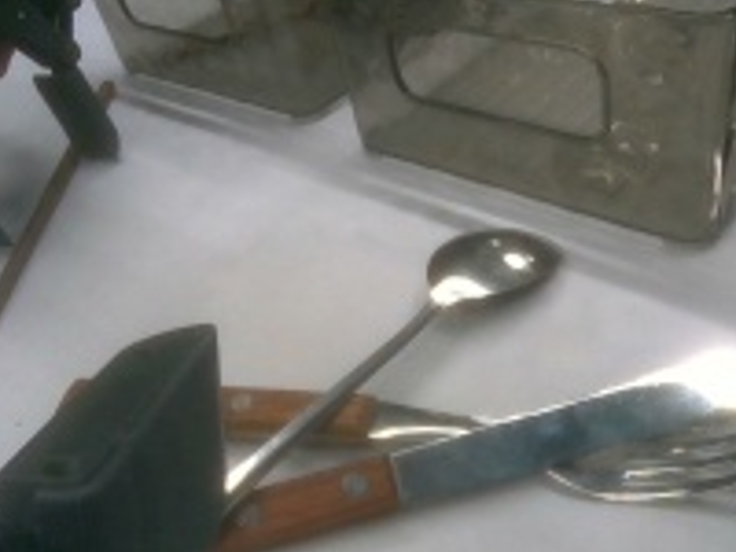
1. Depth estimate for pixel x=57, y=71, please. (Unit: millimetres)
343 mm
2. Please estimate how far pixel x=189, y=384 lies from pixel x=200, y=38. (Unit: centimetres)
32.0 cm
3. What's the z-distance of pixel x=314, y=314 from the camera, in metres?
0.262 m
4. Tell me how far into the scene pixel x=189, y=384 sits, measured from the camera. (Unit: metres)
0.085 m
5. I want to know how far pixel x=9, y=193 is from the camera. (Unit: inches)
14.5 in
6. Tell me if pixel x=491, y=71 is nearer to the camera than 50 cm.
yep
